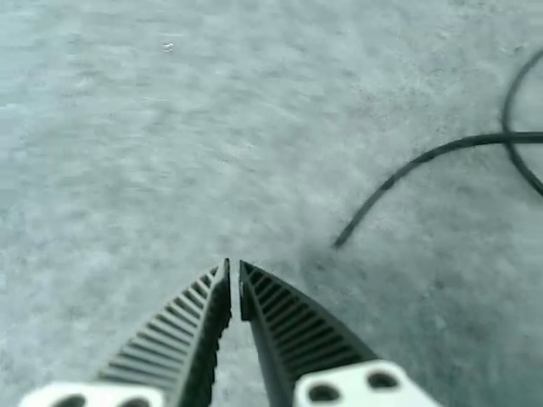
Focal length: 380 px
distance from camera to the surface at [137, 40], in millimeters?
174 mm
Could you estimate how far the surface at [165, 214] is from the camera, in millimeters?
149 mm
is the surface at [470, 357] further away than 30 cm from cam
no
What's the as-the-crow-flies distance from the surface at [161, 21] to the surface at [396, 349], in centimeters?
16.7 cm
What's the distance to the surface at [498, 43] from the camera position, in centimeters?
16.9 cm
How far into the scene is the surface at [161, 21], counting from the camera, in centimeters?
17.7 cm
